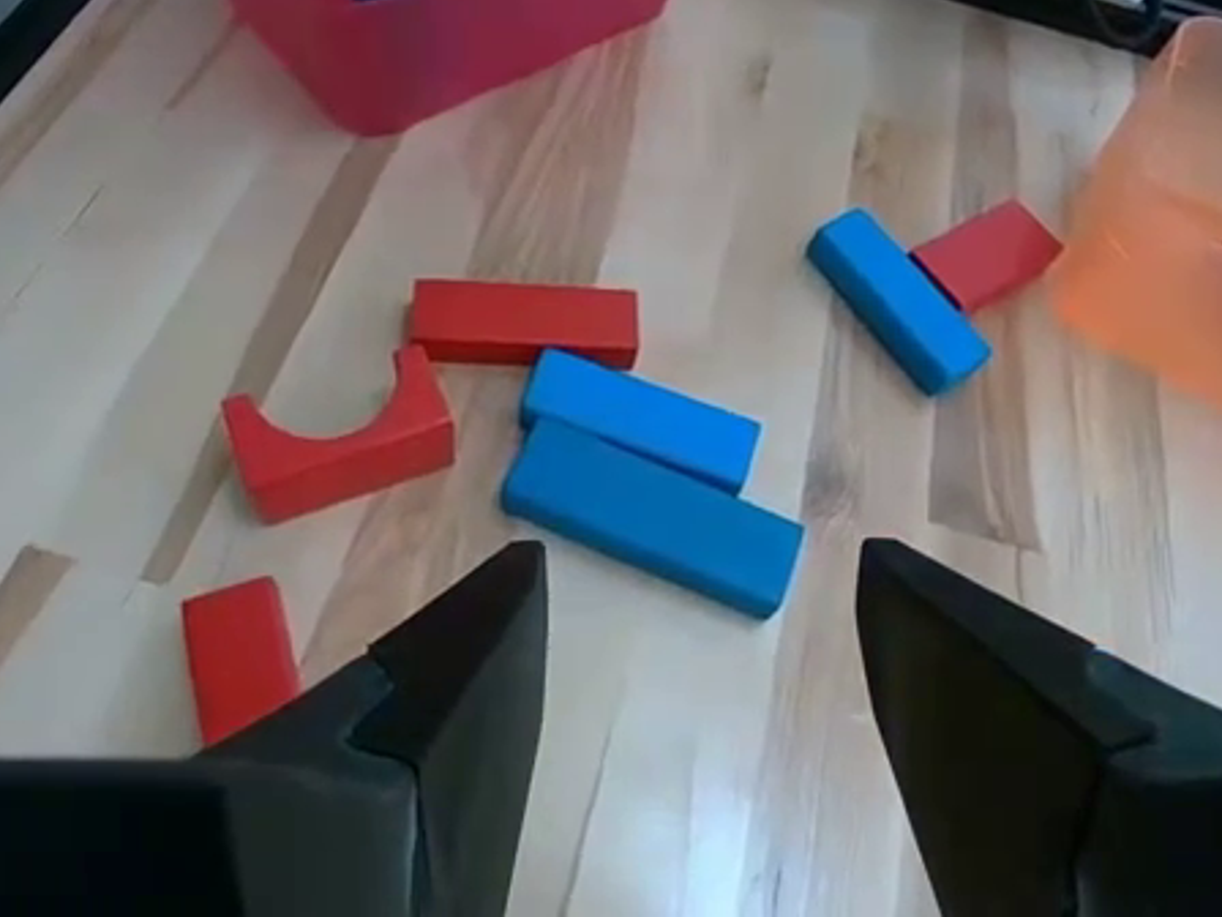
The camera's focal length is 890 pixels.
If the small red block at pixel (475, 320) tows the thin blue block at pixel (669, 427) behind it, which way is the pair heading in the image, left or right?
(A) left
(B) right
A
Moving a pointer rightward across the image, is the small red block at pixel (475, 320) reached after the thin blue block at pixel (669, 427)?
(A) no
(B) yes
A
